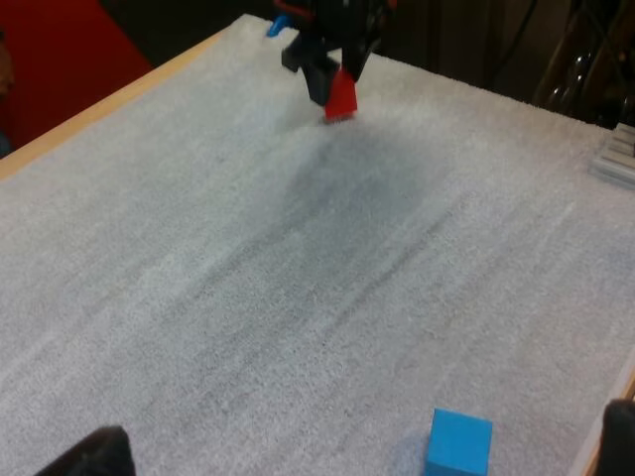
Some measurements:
**Estimate the camera's range to the blue cube at column 458, row 442. Give it in mm. Tell me briefly.**
Depth: 383 millimetres.

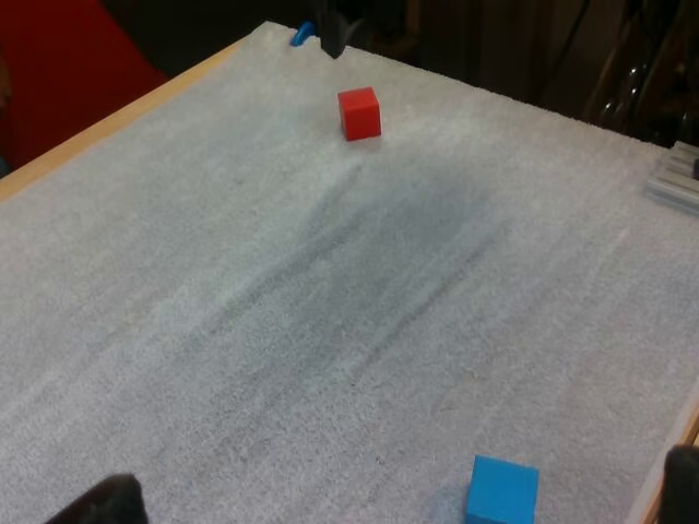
**Estimate the camera's range to the blue cube at column 502, row 492. Give it in mm. Tell me briefly.**
Depth: 383 millimetres.

